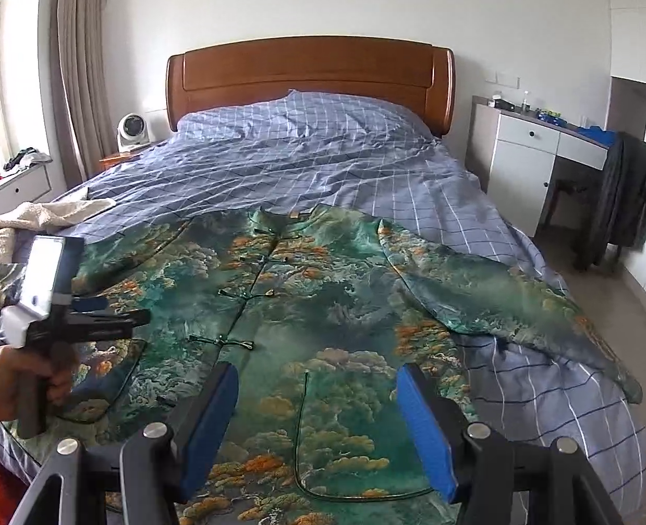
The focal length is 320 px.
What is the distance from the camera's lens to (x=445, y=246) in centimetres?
50.4

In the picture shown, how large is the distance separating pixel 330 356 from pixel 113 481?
0.27m

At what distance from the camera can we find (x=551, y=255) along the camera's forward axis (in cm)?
153.2

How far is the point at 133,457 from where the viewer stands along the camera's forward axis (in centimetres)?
6.1

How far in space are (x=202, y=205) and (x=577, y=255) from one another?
1.87 m

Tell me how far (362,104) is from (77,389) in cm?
158.4

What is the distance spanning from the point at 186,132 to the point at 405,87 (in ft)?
4.00

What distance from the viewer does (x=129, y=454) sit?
6.2 centimetres

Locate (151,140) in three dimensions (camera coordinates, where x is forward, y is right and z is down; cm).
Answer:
(204.4, -126.7, -92.9)

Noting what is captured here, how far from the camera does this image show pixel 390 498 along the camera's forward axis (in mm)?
187

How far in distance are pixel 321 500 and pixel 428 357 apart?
0.621ft

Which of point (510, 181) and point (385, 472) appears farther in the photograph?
point (510, 181)

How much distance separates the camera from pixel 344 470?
210mm

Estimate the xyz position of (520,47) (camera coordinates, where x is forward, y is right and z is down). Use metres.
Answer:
(1.353, 1.196, -1.324)

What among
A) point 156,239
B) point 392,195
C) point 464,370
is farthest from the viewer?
point 392,195

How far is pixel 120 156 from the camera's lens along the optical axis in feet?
5.75

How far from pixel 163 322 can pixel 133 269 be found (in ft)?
0.55

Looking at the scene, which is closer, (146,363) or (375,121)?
(146,363)

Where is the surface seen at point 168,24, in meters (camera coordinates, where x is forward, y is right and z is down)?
(1.547, -1.017, -1.630)

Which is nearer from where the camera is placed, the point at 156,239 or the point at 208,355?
the point at 208,355

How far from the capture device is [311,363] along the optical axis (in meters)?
0.31

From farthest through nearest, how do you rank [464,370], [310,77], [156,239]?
[310,77] → [156,239] → [464,370]

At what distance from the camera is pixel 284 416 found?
0.842ft
